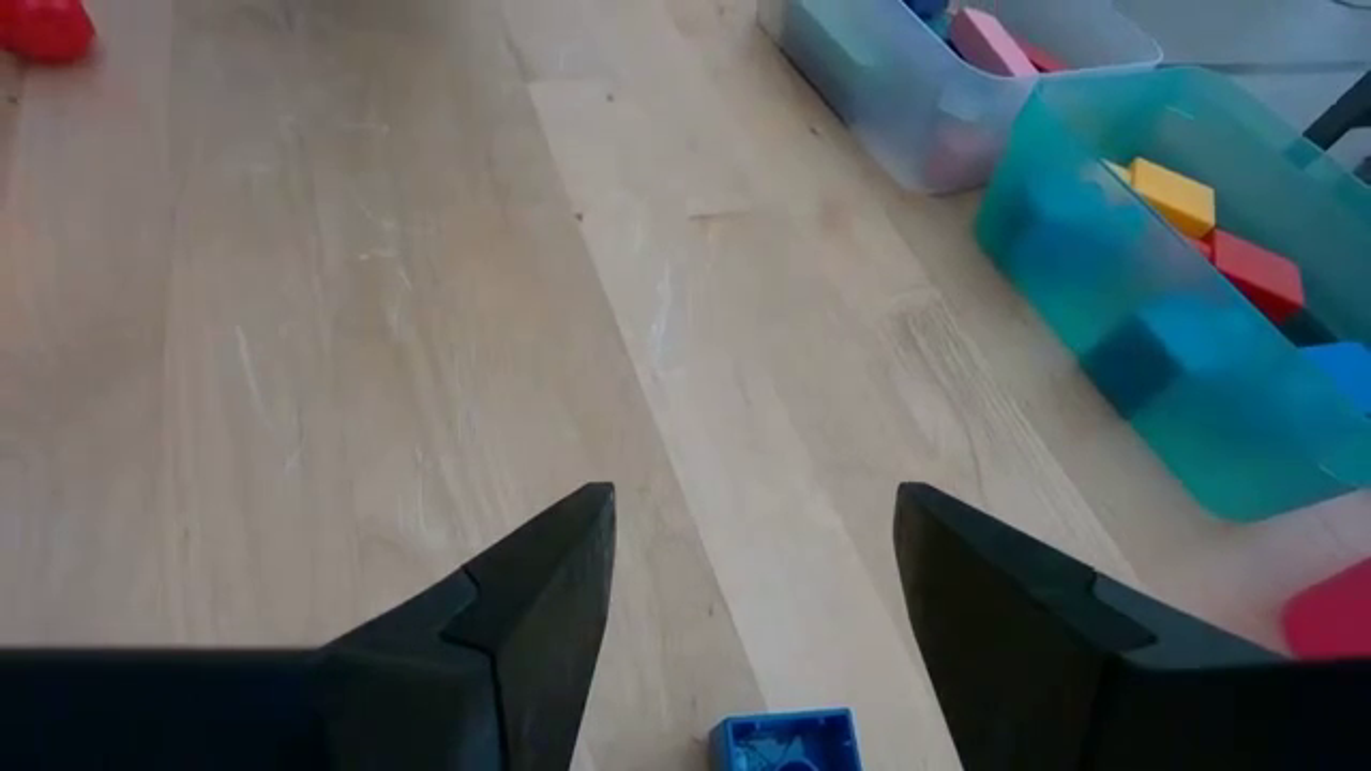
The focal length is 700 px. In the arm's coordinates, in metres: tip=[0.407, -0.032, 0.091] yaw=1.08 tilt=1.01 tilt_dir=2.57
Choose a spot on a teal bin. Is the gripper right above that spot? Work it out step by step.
Teal bin: pixel (1254, 427)
Spot straight below the gripper: (681, 676)
Offset right in the image ~ 0.188 m
Offset up in the image ~ 0.078 m
Image right, in the arm's axes = (cos(yaw), sin(yaw)) = (cos(1.08), sin(1.08)) = (0.471, 0.882)
Image up, in the arm's axes = (-sin(yaw), cos(yaw)) = (-0.882, 0.471)
Move = offset right * image right + offset up * image up = 0.188 * (0.471, 0.882) + 0.078 * (-0.882, 0.471) = (0.020, 0.203) m
Goal = tip + move = (0.407, -0.032) + (0.020, 0.203) = (0.427, 0.171) m
Distance to move = sqrt(0.020**2 + 0.203**2) = 0.204 m
Lined up (within 0.02 m)? 0.204 >= 0.02, so no
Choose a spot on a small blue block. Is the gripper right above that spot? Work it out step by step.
Small blue block: pixel (1339, 352)
Spot straight below the gripper: (681, 676)
Offset right in the image ~ 0.253 m
Offset up in the image ~ 0.123 m
Image right, in the arm's axes = (cos(yaw), sin(yaw)) = (cos(1.08), sin(1.08)) = (0.471, 0.882)
Image up, in the arm's axes = (-sin(yaw), cos(yaw)) = (-0.882, 0.471)
Move = offset right * image right + offset up * image up = 0.253 * (0.471, 0.882) + 0.123 * (-0.882, 0.471) = (0.011, 0.281) m
Goal = tip + move = (0.407, -0.032) + (0.011, 0.281) = (0.418, 0.249) m
Distance to move = sqrt(0.011**2 + 0.281**2) = 0.281 m
Lined up (within 0.02 m)? 0.281 >= 0.02, so no
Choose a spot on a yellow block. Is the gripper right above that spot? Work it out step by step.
Yellow block: pixel (1179, 195)
Spot straight below the gripper: (681, 676)
Offset right in the image ~ 0.222 m
Offset up in the image ~ 0.210 m
Image right, in the arm's axes = (cos(yaw), sin(yaw)) = (cos(1.08), sin(1.08)) = (0.471, 0.882)
Image up, in the arm's axes = (-sin(yaw), cos(yaw)) = (-0.882, 0.471)
Move = offset right * image right + offset up * image up = 0.222 * (0.471, 0.882) + 0.210 * (-0.882, 0.471) = (-0.081, 0.295) m
Goal = tip + move = (0.407, -0.032) + (-0.081, 0.295) = (0.326, 0.263) m
Distance to move = sqrt((-0.081)**2 + 0.295**2) = 0.306 m
Lined up (within 0.02 m)? 0.306 >= 0.02, so no
